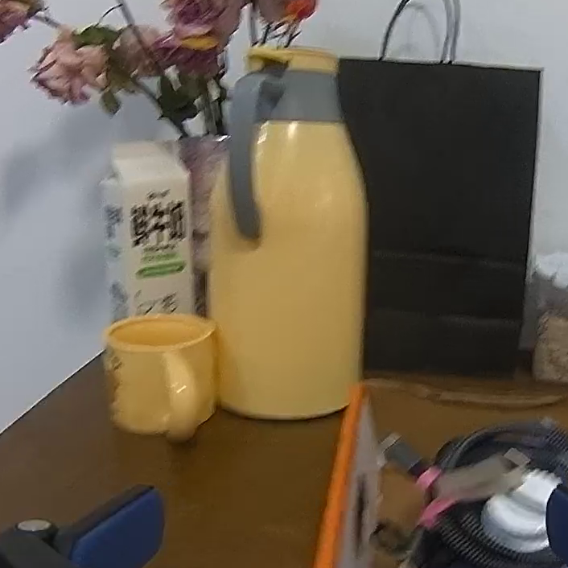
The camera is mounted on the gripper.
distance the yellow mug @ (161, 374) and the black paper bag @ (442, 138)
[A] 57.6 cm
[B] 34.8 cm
[B]
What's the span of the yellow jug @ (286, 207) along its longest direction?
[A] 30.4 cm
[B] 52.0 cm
[A]
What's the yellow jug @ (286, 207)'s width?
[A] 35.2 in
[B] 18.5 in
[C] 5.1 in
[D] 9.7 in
[C]
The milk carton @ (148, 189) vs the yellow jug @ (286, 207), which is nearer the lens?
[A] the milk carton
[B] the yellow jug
[B]
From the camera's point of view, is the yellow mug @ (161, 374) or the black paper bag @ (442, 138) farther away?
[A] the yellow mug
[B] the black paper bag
[B]
